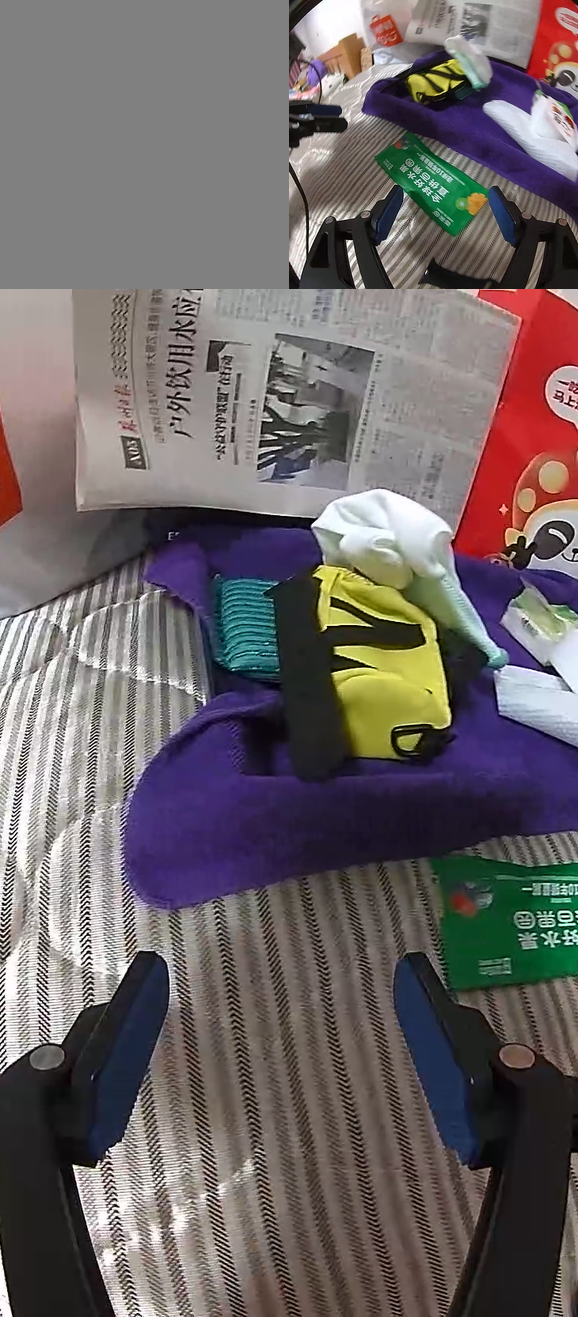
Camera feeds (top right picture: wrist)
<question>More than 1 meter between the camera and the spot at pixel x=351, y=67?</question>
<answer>no</answer>
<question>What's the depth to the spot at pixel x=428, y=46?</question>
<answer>0.291 meters</answer>
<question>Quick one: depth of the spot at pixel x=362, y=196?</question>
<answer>0.131 meters</answer>
